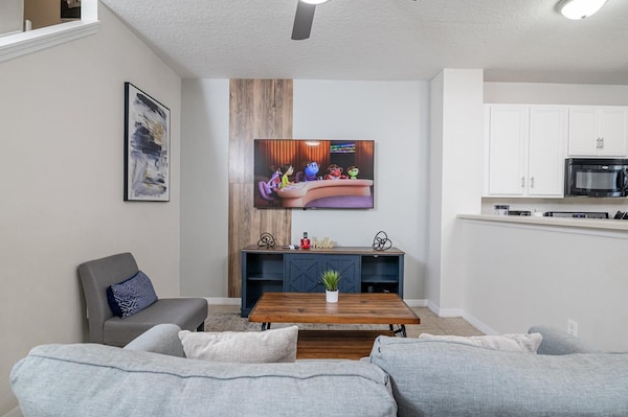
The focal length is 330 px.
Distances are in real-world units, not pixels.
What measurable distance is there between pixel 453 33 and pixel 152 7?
248 centimetres

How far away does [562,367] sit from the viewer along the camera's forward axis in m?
0.74

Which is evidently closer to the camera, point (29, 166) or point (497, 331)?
point (29, 166)

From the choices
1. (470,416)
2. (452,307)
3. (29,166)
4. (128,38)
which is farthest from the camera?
(452,307)

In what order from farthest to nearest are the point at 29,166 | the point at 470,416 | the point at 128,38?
the point at 128,38, the point at 29,166, the point at 470,416

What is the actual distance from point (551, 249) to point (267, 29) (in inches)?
110

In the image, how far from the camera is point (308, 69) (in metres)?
3.64

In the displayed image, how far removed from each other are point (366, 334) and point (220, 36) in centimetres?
277

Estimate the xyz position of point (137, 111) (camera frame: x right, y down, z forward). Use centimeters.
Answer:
(-154, -85, 286)

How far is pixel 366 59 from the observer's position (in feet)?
10.9

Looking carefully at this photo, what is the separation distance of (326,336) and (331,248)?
63.6 inches

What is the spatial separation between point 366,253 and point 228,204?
176cm

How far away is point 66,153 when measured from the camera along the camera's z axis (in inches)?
82.6

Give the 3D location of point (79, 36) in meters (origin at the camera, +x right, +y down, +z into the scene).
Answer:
(-1.57, -1.15, 2.18)

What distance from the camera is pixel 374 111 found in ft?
13.0

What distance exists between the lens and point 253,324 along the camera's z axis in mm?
3332

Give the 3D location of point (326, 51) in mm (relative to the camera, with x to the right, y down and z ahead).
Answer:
(118, -1532, 3196)

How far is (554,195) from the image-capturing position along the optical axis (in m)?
3.72

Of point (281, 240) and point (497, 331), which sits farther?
point (281, 240)

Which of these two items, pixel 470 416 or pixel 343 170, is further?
pixel 343 170

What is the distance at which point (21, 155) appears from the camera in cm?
177

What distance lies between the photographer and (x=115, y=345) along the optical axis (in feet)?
6.81

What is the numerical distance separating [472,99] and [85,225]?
381 cm
